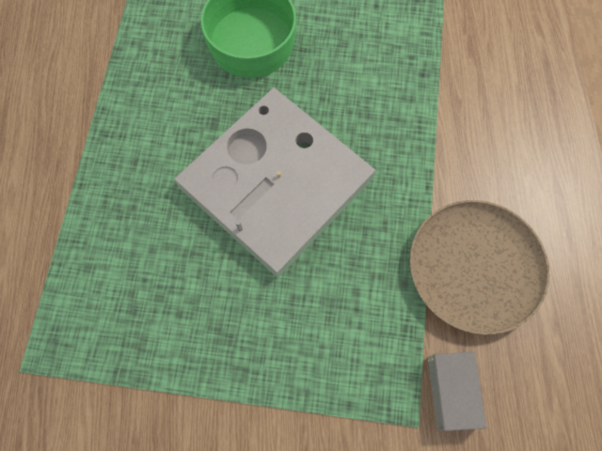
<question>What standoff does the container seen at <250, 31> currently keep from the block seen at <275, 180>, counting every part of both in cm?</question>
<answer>Around 3.2 centimetres</answer>
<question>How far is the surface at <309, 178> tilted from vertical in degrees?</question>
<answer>Around 90°</answer>
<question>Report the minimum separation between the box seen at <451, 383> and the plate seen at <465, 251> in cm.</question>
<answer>Around 2.0 centimetres</answer>
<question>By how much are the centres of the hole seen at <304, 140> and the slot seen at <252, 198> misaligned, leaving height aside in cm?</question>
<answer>Around 9.2 centimetres</answer>
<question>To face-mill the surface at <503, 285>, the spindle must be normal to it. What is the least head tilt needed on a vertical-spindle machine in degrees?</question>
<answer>Around 0°</answer>
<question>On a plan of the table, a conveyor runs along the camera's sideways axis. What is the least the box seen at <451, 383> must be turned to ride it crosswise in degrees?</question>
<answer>Around 4°</answer>
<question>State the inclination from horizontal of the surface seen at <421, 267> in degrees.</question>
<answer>Around 24°</answer>
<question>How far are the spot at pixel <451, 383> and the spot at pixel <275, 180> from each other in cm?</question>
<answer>Around 28.1 centimetres</answer>
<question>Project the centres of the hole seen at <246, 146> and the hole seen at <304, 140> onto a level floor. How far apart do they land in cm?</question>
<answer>Around 6.6 centimetres</answer>
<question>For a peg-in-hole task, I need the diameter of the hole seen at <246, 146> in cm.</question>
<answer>Around 4.6 centimetres</answer>
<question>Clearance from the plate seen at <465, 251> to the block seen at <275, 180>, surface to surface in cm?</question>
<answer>Around 7.8 centimetres</answer>
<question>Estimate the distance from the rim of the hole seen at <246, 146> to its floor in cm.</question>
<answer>Around 1.7 centimetres</answer>
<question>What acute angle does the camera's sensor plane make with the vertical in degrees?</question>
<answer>Around 71°</answer>
